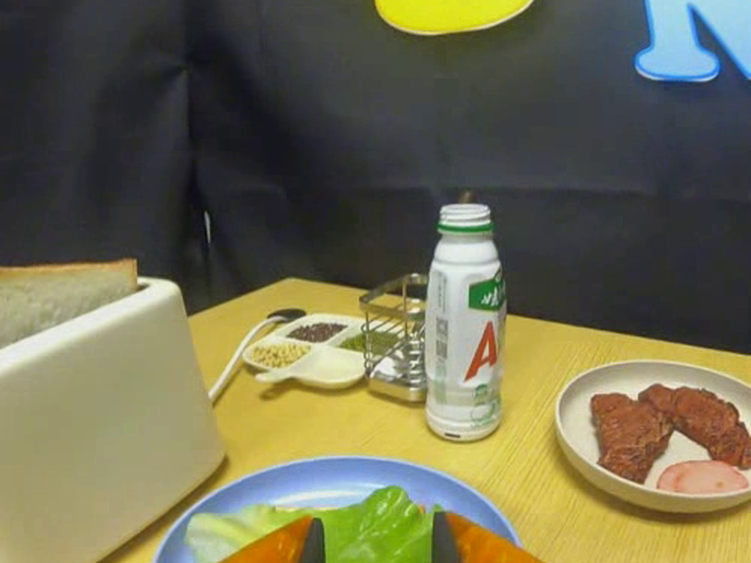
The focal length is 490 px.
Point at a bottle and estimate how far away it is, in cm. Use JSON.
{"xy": [463, 323], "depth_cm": 35.4}
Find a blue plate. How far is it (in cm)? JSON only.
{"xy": [302, 482], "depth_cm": 31.4}
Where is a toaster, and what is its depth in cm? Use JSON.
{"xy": [55, 435], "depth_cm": 22.2}
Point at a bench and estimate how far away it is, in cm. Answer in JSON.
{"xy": [545, 489], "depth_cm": 32.4}
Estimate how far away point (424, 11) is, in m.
0.609
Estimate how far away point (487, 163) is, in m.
0.651
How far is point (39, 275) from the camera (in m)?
0.245
